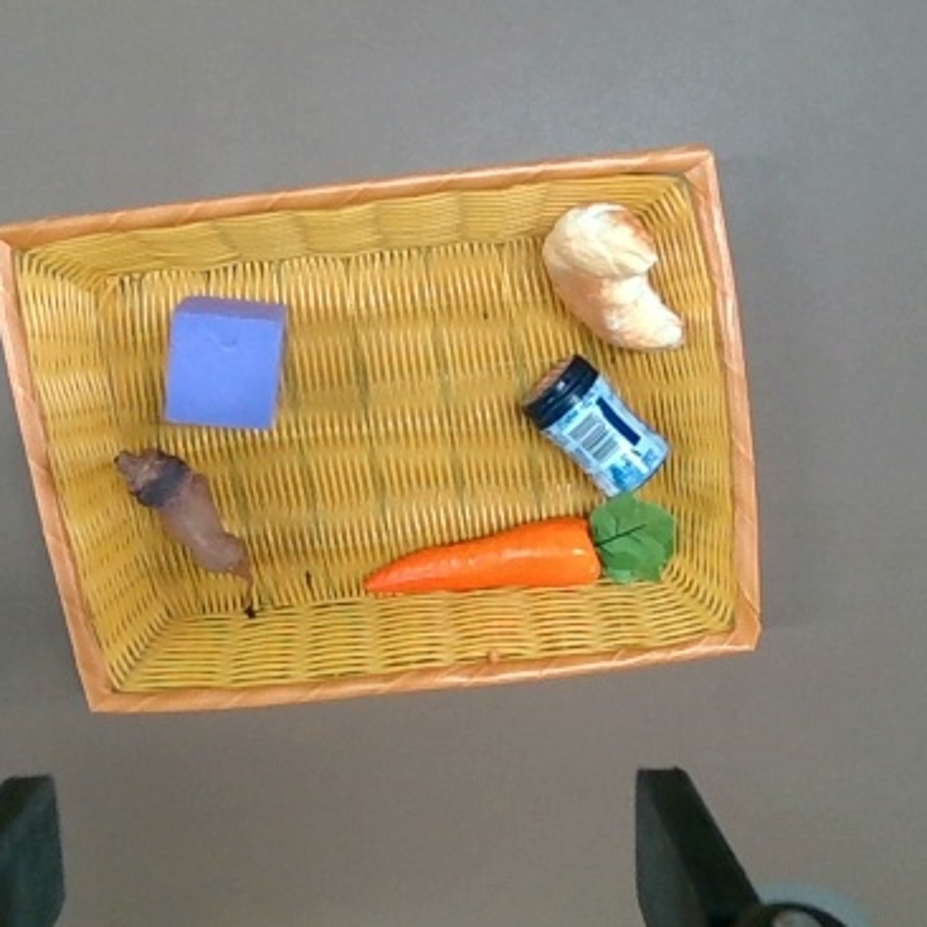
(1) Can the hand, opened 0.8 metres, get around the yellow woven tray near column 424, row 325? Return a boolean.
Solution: true
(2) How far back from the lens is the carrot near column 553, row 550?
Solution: roughly 58.1 centimetres
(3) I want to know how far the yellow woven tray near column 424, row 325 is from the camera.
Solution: roughly 59.1 centimetres
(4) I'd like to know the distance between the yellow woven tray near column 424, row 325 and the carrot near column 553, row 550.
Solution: roughly 15.5 centimetres
